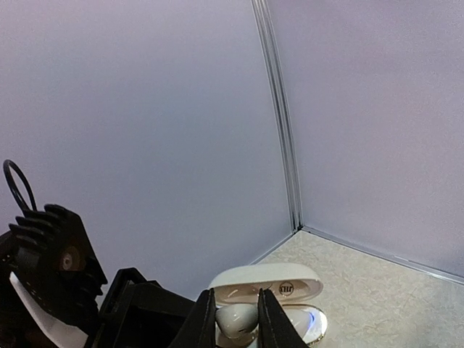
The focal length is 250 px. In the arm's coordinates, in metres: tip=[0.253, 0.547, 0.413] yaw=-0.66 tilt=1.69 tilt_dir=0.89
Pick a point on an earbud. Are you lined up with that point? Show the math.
Earbud: at (235, 319)
Spot straight below the gripper: (236, 303)
Offset right in the picture ≈ -0.001 m
Offset up in the picture ≈ -0.006 m
Picture right, in the arm's axes = (cos(yaw), sin(yaw)) = (cos(-0.66), sin(-0.66)) = (0.790, -0.613)
Picture up, in the arm's axes = (-sin(yaw), cos(yaw)) = (0.613, 0.790)
Move = offset right · picture right + offset up · picture up = -0.001 · (0.790, -0.613) + (-0.006) · (0.613, 0.790) = (-0.004, -0.004) m
New position = tip + move = (0.253, 0.547) + (-0.004, -0.004) = (0.249, 0.543) m
Distance to move = √((-0.004)² + (-0.004)²) = 0.006 m
Lined up (within 0.02 m)? 0.006 < 0.02, so yes
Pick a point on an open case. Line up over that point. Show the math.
Open case: at (268, 278)
Spot straight below the gripper: (236, 303)
Offset right in the picture ≈ 0.014 m
Offset up in the picture ≈ 0.012 m
Picture right, in the arm's axes = (cos(yaw), sin(yaw)) = (cos(-0.66), sin(-0.66)) = (0.790, -0.613)
Picture up, in the arm's axes = (-sin(yaw), cos(yaw)) = (0.613, 0.790)
Move = offset right · picture right + offset up · picture up = 0.014 · (0.790, -0.613) + 0.012 · (0.613, 0.790) = (0.018, 0.001) m
New position = tip + move = (0.253, 0.547) + (0.018, 0.001) = (0.271, 0.548) m
Distance to move = √(0.018² + 0.001²) = 0.018 m
Lined up already (within 0.02 m)? 0.018 < 0.02, so yes
